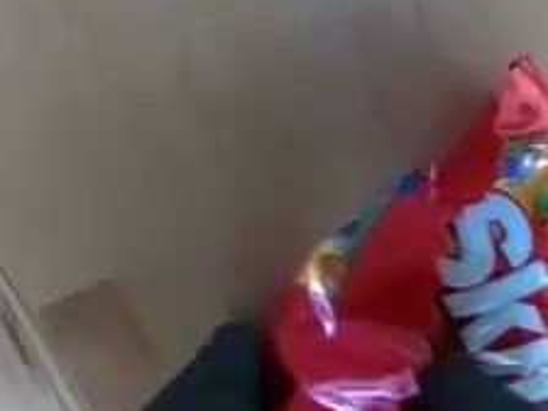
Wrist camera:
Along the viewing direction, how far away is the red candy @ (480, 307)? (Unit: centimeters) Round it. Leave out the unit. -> 9
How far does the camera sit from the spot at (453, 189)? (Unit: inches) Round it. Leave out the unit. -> 4
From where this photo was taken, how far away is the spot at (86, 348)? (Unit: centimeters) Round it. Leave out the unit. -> 10
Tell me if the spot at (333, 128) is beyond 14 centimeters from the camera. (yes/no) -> No
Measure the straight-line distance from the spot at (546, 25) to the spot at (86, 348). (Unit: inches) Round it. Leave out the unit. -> 3
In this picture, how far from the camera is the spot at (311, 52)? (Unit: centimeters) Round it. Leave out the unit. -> 9
